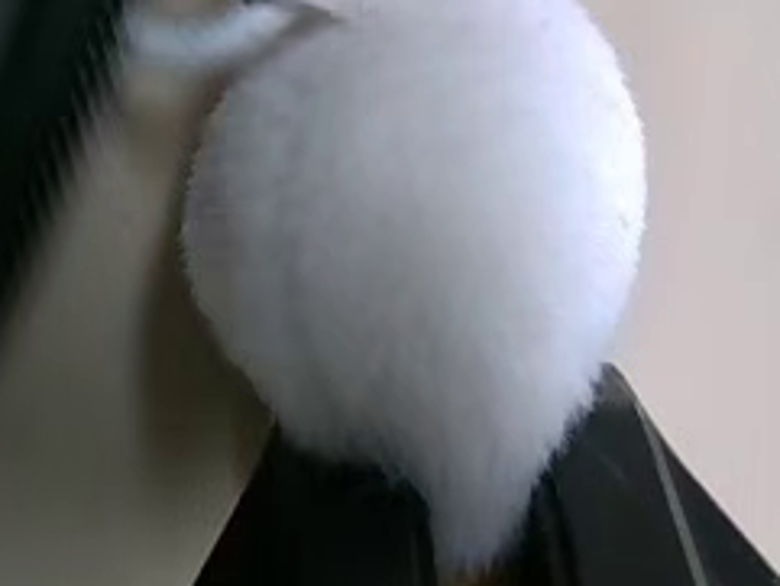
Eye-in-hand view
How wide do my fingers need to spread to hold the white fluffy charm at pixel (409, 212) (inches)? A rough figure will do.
It measures about 1 inch.
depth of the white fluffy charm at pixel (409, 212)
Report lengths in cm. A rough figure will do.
7 centimeters or so.
